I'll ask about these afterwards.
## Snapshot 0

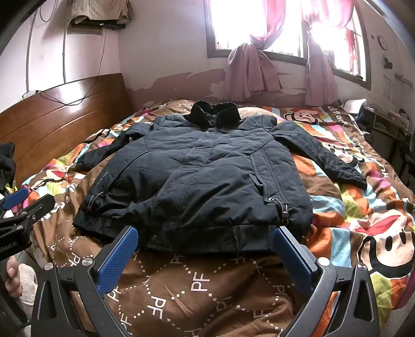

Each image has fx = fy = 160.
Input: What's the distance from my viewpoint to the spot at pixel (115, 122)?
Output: It's roughly 124.0cm from the lens.
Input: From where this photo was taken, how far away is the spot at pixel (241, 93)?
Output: Depth: 121.6cm.
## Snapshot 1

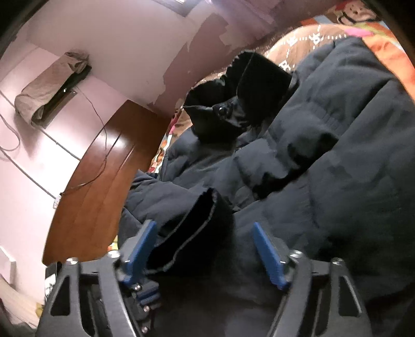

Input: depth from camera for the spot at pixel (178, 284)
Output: Roughly 14.3cm.
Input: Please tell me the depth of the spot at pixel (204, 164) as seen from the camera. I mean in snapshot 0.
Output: Somewhere near 41.6cm.
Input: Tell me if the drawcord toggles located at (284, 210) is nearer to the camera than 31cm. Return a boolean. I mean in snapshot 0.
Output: true
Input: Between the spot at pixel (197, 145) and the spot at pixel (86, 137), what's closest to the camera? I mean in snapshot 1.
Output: Closer: the spot at pixel (197, 145)
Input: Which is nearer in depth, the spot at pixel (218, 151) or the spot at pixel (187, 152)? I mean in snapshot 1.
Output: Looks like the spot at pixel (218, 151).
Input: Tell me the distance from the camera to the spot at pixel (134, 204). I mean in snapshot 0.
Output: It's roughly 31.5cm from the lens.
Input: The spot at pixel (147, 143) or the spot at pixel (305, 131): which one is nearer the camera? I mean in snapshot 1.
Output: The spot at pixel (305, 131) is nearer.
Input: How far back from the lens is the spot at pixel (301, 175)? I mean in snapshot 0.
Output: The camera is 36.8cm from the spot at pixel (301, 175).
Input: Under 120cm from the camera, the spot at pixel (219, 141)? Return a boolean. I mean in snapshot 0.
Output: true
